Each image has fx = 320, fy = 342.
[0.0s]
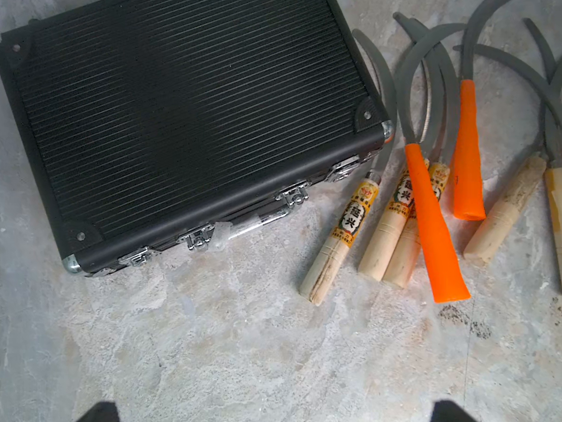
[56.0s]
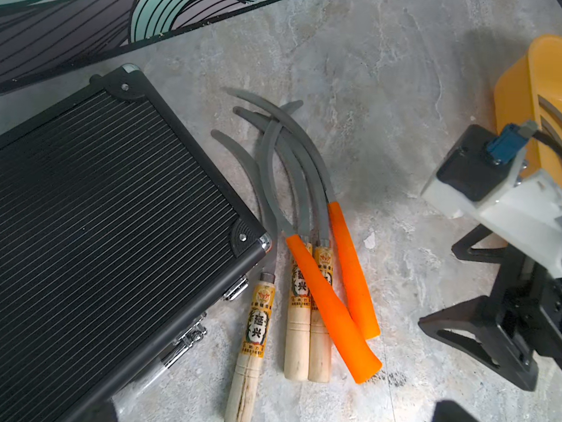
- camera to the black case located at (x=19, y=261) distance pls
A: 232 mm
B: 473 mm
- A
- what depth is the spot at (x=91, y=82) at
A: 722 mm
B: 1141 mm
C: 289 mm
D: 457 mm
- C
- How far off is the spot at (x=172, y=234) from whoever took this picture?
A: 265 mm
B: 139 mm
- A
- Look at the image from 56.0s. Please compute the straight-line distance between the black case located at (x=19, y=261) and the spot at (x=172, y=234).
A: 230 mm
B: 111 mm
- B
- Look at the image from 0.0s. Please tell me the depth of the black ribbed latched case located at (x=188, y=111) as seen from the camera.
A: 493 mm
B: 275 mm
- B
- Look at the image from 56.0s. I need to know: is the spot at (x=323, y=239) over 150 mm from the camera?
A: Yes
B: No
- A
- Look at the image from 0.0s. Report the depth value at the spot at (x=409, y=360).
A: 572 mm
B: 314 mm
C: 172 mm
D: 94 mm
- B
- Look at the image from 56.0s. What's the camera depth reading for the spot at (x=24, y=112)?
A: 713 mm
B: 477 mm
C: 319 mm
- C
